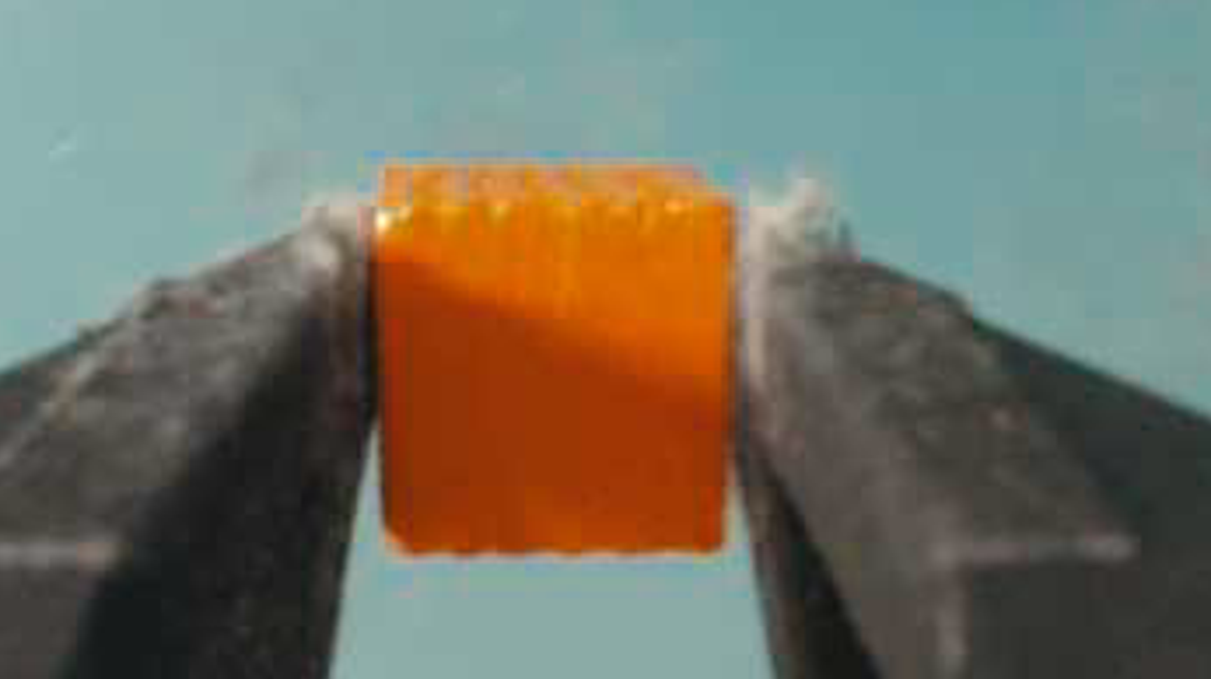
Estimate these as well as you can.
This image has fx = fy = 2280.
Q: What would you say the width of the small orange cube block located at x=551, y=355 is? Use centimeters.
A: approx. 2.2 cm
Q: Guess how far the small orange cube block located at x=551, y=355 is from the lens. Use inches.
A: approx. 5.5 in
